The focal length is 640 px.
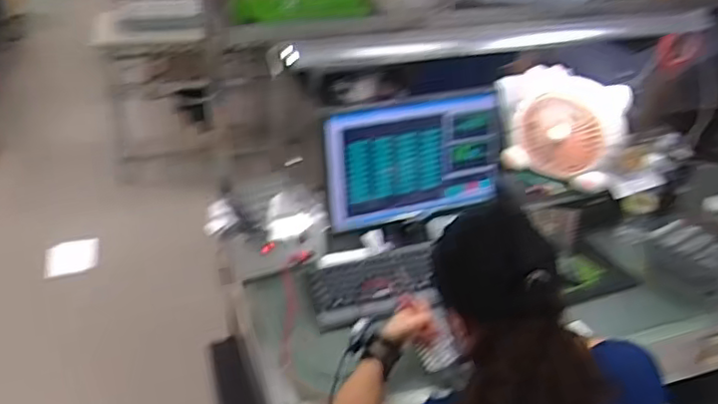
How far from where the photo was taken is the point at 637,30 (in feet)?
4.65

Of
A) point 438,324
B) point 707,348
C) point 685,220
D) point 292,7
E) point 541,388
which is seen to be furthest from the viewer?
point 685,220

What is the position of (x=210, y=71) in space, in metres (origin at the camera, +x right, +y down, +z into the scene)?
(-0.290, -0.255, 1.241)

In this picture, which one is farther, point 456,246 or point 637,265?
point 637,265

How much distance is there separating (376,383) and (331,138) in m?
0.53

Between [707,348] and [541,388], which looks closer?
[541,388]

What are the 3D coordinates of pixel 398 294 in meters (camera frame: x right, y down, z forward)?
(0.073, 0.173, 1.186)

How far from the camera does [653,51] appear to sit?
1.50m

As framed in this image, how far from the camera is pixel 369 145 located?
134.7 centimetres

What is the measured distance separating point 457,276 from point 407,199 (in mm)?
611

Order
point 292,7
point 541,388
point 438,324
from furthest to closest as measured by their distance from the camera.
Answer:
1. point 438,324
2. point 292,7
3. point 541,388

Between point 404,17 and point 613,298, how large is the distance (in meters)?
0.96

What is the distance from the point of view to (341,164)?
1330 millimetres

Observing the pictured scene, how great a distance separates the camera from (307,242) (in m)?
1.39

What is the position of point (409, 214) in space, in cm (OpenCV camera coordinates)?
(11.6, 3.0, 147.1)

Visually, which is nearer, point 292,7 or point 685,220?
point 292,7

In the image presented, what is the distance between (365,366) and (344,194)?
419 millimetres

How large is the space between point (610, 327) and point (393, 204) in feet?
2.28

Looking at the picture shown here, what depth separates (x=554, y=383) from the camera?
2.615 ft

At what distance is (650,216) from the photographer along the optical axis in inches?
55.75

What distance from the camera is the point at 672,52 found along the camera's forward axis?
58.65 inches

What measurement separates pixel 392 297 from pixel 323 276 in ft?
0.66

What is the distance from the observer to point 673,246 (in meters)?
1.38
